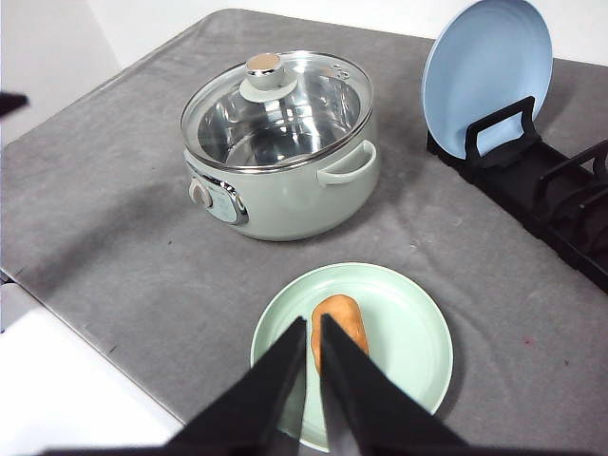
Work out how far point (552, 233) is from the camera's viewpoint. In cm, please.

48.4

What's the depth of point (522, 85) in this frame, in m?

0.584

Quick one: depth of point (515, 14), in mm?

538

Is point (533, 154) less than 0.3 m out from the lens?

no

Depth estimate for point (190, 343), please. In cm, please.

48.8

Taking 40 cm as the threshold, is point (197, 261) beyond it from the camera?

yes

